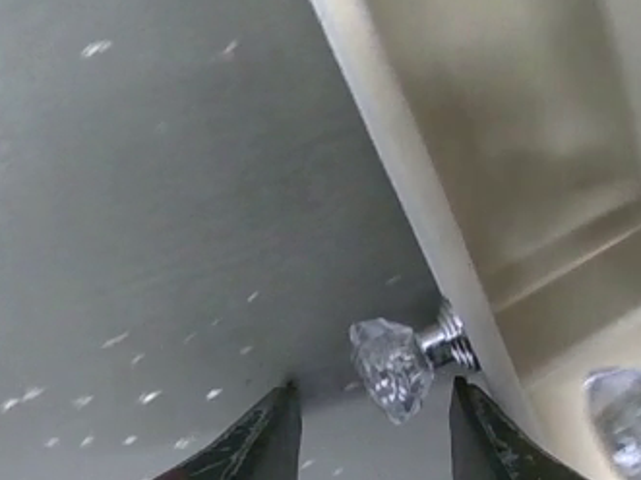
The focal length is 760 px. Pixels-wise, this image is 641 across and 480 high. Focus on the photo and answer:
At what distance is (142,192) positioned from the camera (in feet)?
0.41

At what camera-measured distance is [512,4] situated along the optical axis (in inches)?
4.84

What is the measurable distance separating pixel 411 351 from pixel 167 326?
44 millimetres

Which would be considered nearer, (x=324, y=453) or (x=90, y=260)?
(x=90, y=260)

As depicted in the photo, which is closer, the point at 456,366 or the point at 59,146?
the point at 59,146

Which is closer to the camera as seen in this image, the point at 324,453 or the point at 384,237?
the point at 384,237

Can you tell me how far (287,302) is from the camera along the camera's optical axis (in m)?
0.14

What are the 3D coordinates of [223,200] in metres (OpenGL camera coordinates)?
(-0.016, 0.006, -0.128)

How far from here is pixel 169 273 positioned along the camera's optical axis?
13.2cm

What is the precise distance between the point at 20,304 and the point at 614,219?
10.8 cm

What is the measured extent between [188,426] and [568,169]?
8.7cm

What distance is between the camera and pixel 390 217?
5.29 inches

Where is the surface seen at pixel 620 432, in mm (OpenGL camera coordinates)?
(41, -26, -98)

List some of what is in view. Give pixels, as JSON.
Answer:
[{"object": "glass knob", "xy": [394, 360]}]

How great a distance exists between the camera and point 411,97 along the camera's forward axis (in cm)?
12.6

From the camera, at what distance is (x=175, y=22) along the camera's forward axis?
11.4 cm

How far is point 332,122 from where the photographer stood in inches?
4.91
